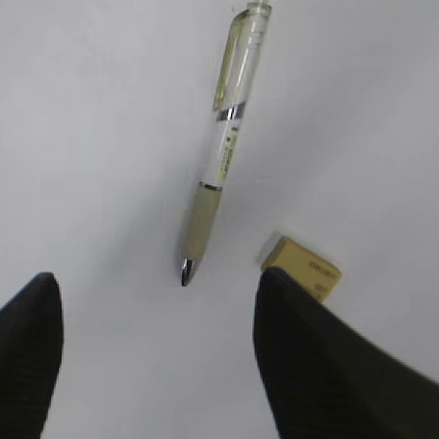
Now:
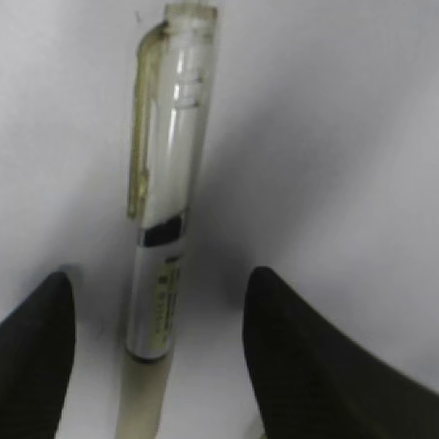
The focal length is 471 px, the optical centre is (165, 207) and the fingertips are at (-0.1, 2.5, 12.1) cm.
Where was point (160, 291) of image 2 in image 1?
[226, 146]
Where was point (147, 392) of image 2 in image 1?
[209, 208]
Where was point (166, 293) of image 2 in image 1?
[228, 148]
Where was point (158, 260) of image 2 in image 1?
[227, 128]
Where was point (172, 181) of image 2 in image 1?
[240, 85]
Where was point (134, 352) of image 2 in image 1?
[205, 182]
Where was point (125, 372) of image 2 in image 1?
[198, 195]
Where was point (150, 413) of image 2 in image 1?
[207, 222]
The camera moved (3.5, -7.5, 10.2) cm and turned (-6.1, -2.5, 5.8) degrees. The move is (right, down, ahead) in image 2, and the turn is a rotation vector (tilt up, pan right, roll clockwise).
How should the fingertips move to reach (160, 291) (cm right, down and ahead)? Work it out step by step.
Same point in image 1: (226, 146)
Lens distortion: small
Without the rotation = (226, 146) rotated by (6.1, 2.5, -5.8) degrees = (239, 86)
Shift in y = 86 - 291 = -205 px
Pixels from centre = 86 - 207 = -121 px
Depth = (focal length * move down - pixels from centre * move ahead) / shift = (471 * (-7.5) - (-121) * 10.2) / (-205) = (-3532.5 - (-1234.2)) / (-205) = -2298.3 / (-205) = 11.2 cm
Right of the camera = (x - centre x) * depth / focal length = (160 - 165) * 11.2 / 471 = -0.1 cm
Down from the camera = (y - centre y) * depth / focal length = (291 - 207) * 11.2 / 471 = 2.0 cm
Offset = (right, down, depth) - fingertips = (-0.1, 2.0, 11.2) - (-0.1, 2.5, 12.1) = (0.0, -0.5, -0.9) cm
Between the fingers? yes
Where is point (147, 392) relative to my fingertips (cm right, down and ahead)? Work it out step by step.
Same point in image 1: (209, 208)
Lens distortion: small
Without the rotation = (209, 208) rotated by (6.1, 2.5, -5.8) degrees = (227, 152)
Shift in y = 152 - 392 = -240 px
Pixels from centre = 152 - 207 = -55 px
Depth = (focal length * move down - pixels from centre * move ahead) / shift = (471 * (-7.5) - (-55) * 10.2) / (-240) = (-3532.5 - (-561)) / (-240) = -2971.5 / (-240) = 12.4 cm
Right of the camera = (x - centre x) * depth / focal length = (147 - 165) * 12.4 / 471 = -0.5 cm
Down from the camera = (y - centre y) * depth / focal length = (392 - 207) * 12.4 / 471 = 4.9 cm
Offset = (right, down, depth) - fingertips = (-0.5, 4.9, 12.4) - (-0.1, 2.5, 12.1) = (-0.4, 2.4, 0.3) cm
Between the fingers? no
